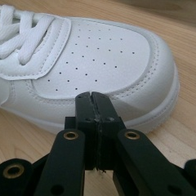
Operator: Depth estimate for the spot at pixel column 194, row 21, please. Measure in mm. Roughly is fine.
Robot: 191 millimetres
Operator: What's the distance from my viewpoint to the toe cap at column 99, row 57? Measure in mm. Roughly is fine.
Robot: 126 millimetres
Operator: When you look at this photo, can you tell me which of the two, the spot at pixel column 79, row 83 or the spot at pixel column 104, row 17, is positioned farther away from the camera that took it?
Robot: The spot at pixel column 104, row 17
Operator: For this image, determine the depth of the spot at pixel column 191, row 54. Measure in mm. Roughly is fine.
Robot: 173 millimetres
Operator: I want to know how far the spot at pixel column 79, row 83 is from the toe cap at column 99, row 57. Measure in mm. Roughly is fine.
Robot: 26 millimetres
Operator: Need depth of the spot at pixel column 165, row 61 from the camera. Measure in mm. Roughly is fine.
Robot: 115 millimetres
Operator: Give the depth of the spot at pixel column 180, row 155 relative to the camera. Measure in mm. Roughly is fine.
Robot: 134 millimetres
